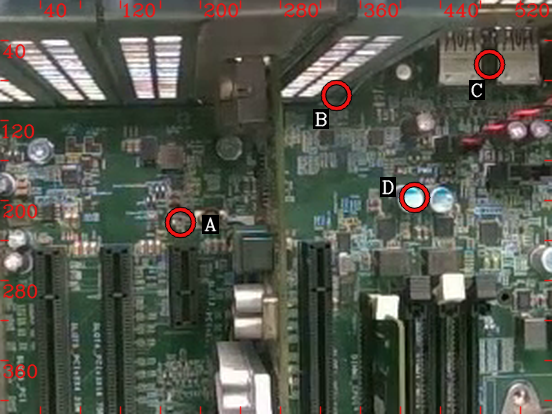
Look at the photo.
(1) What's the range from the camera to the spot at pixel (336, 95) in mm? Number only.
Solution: 215
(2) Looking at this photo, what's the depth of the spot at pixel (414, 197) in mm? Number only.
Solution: 229
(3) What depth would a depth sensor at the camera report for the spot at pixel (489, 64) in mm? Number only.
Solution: 224
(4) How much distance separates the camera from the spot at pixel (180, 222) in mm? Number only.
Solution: 225
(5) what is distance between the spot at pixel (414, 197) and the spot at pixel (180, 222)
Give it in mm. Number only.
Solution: 74
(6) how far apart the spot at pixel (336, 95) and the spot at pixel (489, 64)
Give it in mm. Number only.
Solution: 49
